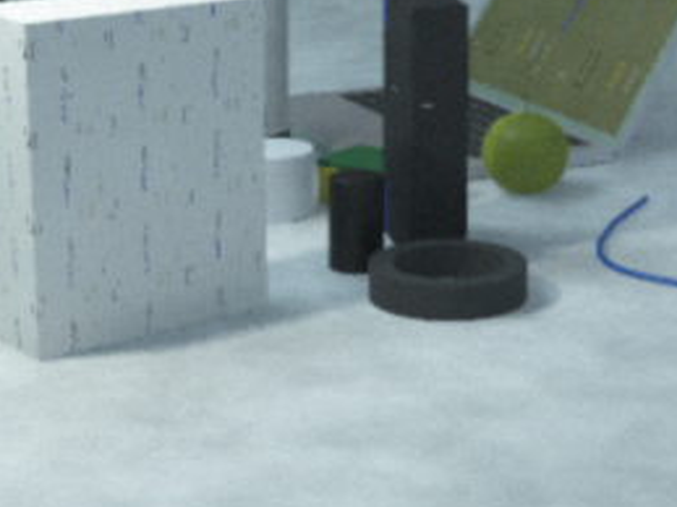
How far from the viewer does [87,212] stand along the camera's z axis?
1228 mm

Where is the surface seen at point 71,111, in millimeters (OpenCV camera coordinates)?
(-156, -84, 1205)

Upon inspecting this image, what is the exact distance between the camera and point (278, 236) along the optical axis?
1.480m

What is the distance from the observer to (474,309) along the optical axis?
1292 millimetres

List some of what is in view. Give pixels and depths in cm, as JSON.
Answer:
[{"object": "cylinder", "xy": [354, 218], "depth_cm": 137.6}, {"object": "box", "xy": [424, 113], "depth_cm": 137.2}]

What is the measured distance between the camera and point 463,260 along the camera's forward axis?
4.504ft

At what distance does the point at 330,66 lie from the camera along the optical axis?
2.058 metres

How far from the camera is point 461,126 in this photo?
1379mm

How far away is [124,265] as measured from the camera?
1.252 metres

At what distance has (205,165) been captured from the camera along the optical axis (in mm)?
1269
